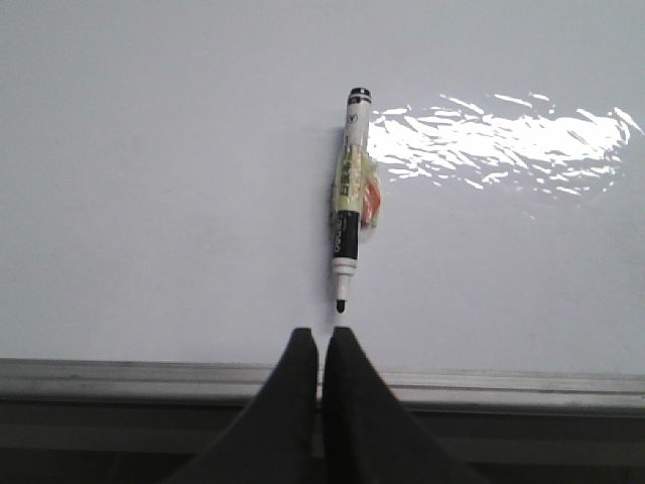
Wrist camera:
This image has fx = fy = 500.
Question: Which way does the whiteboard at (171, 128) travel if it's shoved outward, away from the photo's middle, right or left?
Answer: Left

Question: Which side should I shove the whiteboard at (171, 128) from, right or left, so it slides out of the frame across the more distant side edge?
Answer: Left

